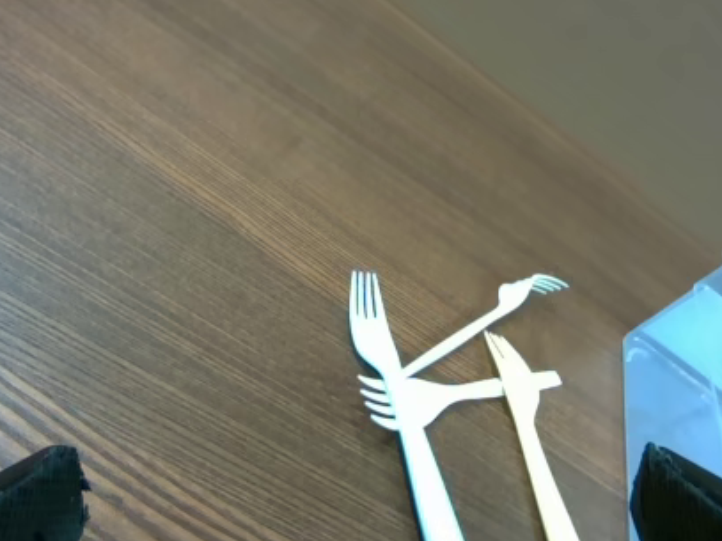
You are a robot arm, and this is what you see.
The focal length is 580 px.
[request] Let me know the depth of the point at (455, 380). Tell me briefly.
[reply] The camera is separated from the point at (455, 380) by 12.2 in.
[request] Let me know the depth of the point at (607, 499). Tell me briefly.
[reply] The camera is separated from the point at (607, 499) by 12.5 in.
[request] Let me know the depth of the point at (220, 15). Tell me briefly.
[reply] The camera is separated from the point at (220, 15) by 15.9 in.
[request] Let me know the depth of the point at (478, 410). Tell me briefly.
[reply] The camera is separated from the point at (478, 410) by 12.0 in.
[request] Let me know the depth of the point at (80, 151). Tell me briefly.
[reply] The camera is separated from the point at (80, 151) by 10.7 in.
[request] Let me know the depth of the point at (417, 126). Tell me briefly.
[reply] The camera is separated from the point at (417, 126) by 17.9 in.
